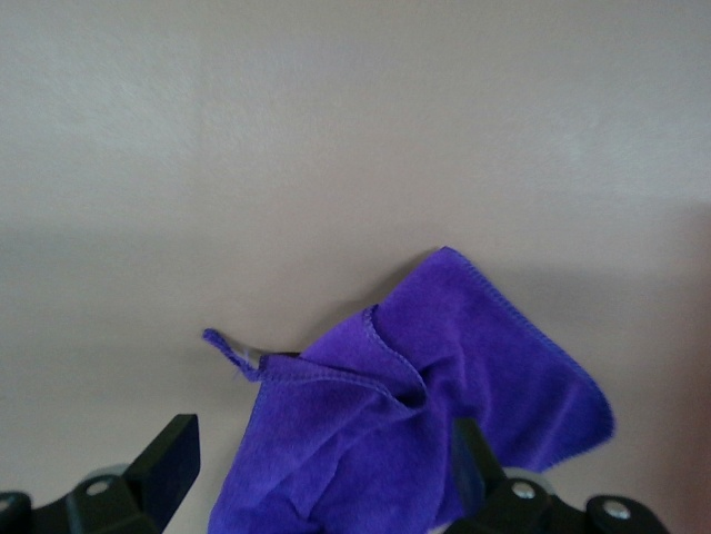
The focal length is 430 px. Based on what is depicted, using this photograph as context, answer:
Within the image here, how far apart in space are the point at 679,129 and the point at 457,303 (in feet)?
0.516

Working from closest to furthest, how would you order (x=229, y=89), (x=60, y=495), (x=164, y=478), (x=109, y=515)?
(x=109, y=515) → (x=164, y=478) → (x=229, y=89) → (x=60, y=495)

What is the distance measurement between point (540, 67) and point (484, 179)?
0.066m

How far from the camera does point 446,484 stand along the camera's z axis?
26.4cm

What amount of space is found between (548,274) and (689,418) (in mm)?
135

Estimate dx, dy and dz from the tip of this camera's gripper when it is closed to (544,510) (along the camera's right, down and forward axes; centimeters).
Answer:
(5.3, -0.5, -6.7)

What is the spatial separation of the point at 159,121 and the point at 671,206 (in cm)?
29.4

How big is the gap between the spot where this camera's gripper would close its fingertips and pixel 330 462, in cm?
11.4

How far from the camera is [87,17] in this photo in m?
0.226

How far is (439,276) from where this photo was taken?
242mm

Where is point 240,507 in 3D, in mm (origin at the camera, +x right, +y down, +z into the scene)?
(-71, 143, 256)

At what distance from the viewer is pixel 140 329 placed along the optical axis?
0.841 ft

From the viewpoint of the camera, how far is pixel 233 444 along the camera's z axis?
27.2 centimetres

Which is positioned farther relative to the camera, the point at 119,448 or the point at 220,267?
the point at 119,448

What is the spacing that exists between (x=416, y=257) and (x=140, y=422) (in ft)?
0.653

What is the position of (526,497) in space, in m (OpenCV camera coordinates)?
(0.039, 0.054, 0.100)

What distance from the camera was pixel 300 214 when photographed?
24.5 centimetres

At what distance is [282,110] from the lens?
0.235m

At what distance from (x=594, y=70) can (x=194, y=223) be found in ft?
0.779

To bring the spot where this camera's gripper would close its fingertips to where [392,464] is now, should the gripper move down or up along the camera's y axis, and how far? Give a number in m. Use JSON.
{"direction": "down", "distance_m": 0.059}

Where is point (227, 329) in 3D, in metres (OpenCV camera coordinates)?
(-0.078, 0.036, 0.257)

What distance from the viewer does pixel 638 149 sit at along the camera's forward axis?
0.787 ft

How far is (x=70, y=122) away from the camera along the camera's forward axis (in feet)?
0.771

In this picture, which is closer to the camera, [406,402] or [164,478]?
[164,478]

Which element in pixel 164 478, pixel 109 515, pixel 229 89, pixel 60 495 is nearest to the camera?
pixel 109 515

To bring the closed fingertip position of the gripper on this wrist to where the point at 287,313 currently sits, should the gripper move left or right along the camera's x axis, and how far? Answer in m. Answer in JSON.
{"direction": "left", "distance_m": 0.031}
